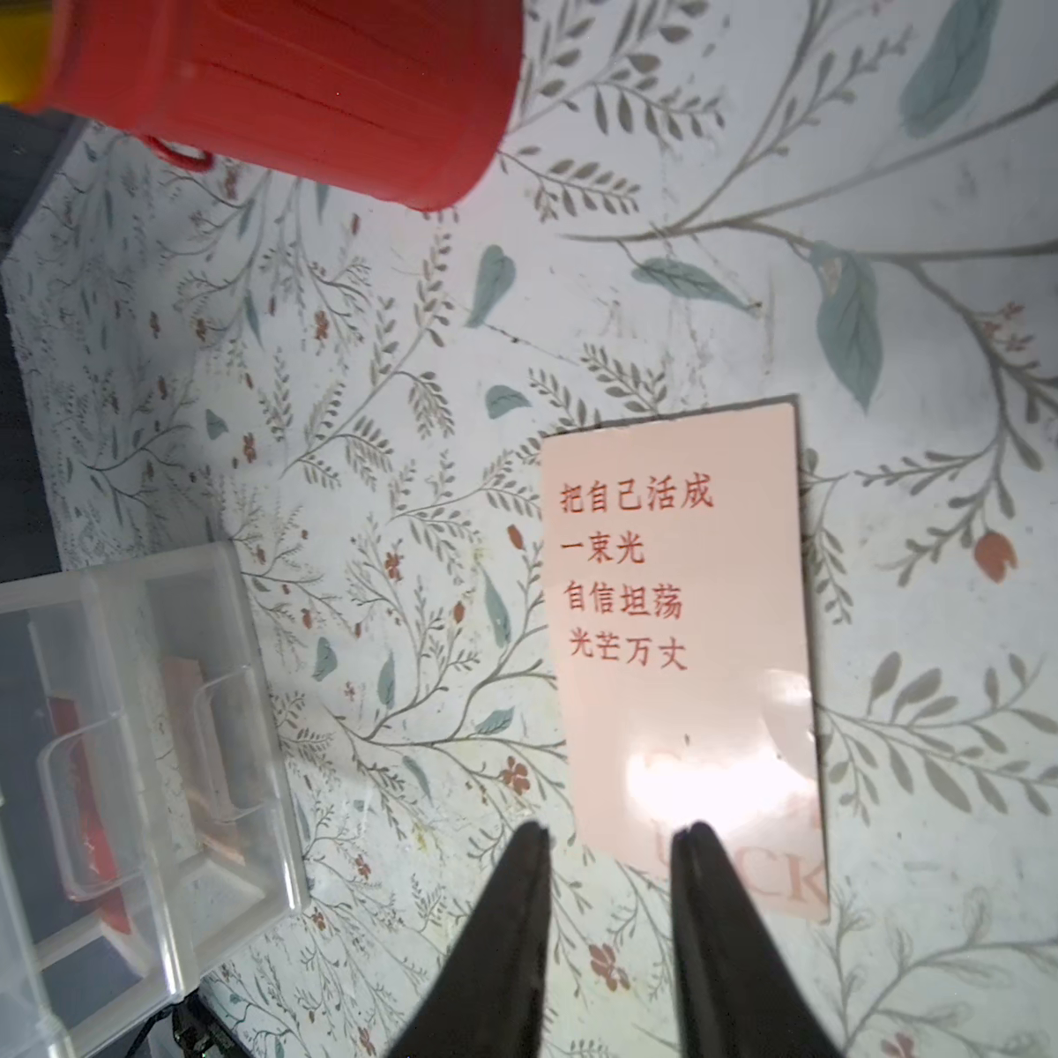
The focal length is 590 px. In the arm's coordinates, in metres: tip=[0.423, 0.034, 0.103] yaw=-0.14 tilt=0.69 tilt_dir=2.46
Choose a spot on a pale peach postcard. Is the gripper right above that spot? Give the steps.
Pale peach postcard: at (687, 641)
Spot straight below the gripper: (799, 683)
Error right in the image ≈ -0.034 m
Error up in the image ≈ 0.005 m
Image right, in the arm's axes = (cos(yaw), sin(yaw)) = (cos(-0.14), sin(-0.14)) = (0.990, -0.140)
Image up, in the arm's axes = (-sin(yaw), cos(yaw)) = (0.140, 0.990)
Move = error right × image right + error up × image up = -0.034 × (0.990, -0.140) + 0.005 × (0.140, 0.990) = (-0.033, 0.010) m
Goal = tip + move = (0.423, 0.034) + (-0.033, 0.010) = (0.390, 0.044) m
Length of the move = √((-0.033)² + 0.010²) = 0.034 m
Lined up (within 0.02 m)? 0.034 ≥ 0.02, so no
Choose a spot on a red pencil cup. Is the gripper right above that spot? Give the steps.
Red pencil cup: at (310, 92)
Spot straight below the gripper: (799, 683)
Error right in the image ≈ -0.117 m
Error up in the image ≈ 0.148 m
Image right, in the arm's axes = (cos(yaw), sin(yaw)) = (cos(-0.14), sin(-0.14)) = (0.990, -0.140)
Image up, in the arm's axes = (-sin(yaw), cos(yaw)) = (0.140, 0.990)
Move = error right × image right + error up × image up = -0.117 × (0.990, -0.140) + 0.148 × (0.140, 0.990) = (-0.095, 0.163) m
Goal = tip + move = (0.423, 0.034) + (-0.095, 0.163) = (0.328, 0.197) m
Length of the move = √((-0.095)² + 0.163²) = 0.189 m
Lined up (within 0.02 m)? 0.189 ≥ 0.02, so no
